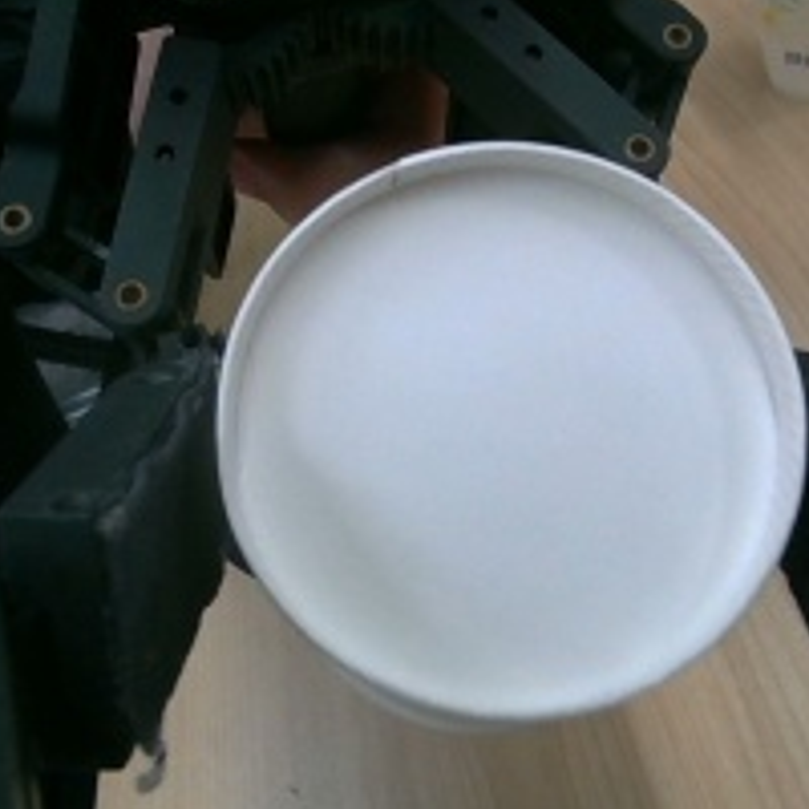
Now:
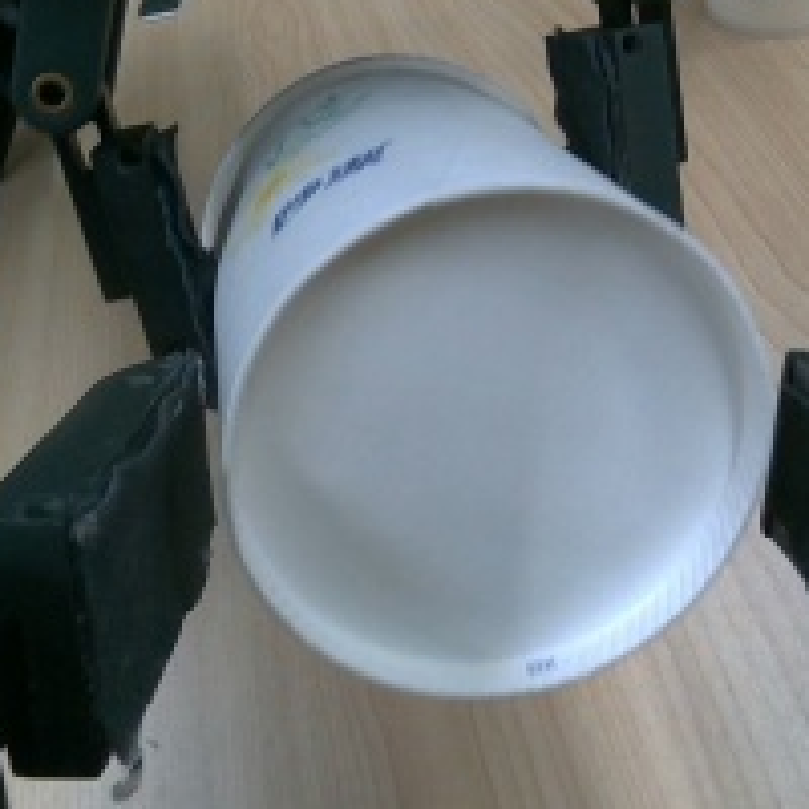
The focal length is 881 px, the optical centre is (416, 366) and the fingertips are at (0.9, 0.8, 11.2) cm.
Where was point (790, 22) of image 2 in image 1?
out of view
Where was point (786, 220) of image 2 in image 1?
out of view
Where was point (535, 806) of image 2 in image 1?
out of view
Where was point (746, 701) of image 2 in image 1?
out of view
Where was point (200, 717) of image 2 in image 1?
[332, 769]
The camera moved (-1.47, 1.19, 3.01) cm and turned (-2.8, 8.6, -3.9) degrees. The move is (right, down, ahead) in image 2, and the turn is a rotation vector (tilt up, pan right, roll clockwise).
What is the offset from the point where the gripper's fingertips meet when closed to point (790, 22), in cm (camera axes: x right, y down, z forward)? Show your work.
Same point in image 1: out of view, so can't triangulate
Estimated depth ≈ 30.9 cm
Right of the camera ≈ 13.2 cm
Down from the camera ≈ -12.2 cm
From the fingertips = (right, down, depth) − fingertips = (13.2, -12.2, 30.9) − (0.9, 0.8, 11.2) = (12.3, -13.0, 19.7) cm
If I closed now, would that point be between the fingertips? no
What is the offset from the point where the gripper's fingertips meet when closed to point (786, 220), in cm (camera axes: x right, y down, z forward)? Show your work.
Same point in image 1: out of view, so can't triangulate
Estimated depth ≈ 26.1 cm
Right of the camera = (x − centre x) × depth ÷ focal length = (786 − 416) × 26.1 ÷ 881 = 11.0 cm
Down from the camera = (y − centre y) × depth ÷ focal length = (220 − 366) × 26.1 ÷ 881 = -4.3 cm
From the fingertips = (right, down, depth) − fingertips = (11.0, -4.3, 26.1) − (0.9, 0.8, 11.2) = (10.1, -5.1, 14.9) cm
If I closed now, would that point be between the fingertips? no
